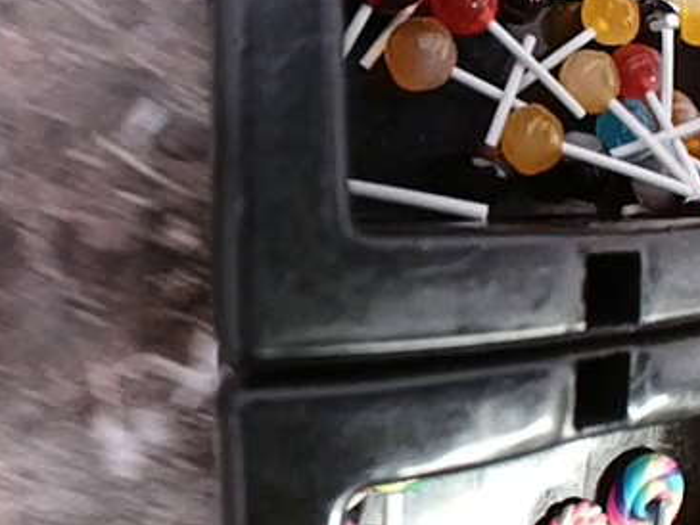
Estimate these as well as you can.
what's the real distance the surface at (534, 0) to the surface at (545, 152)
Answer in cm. 3.5
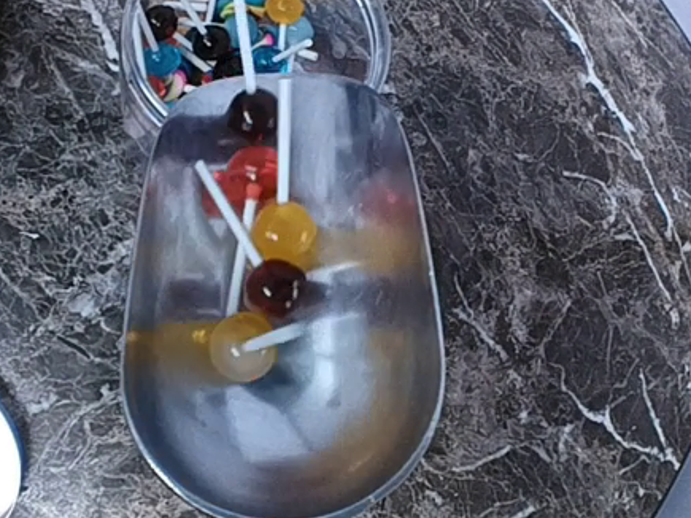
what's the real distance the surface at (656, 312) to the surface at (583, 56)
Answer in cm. 18.9
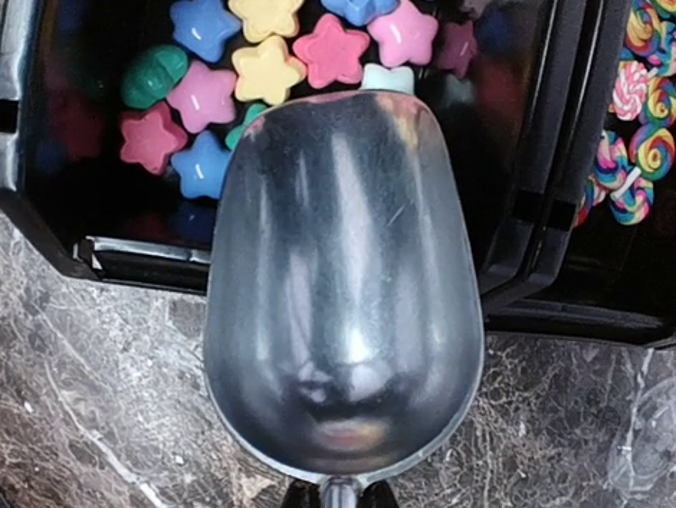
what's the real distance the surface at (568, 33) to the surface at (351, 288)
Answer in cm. 7.3
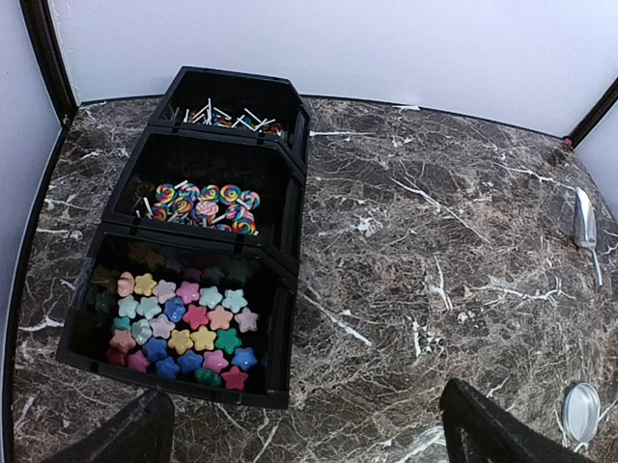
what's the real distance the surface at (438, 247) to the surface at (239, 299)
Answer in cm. 25.2
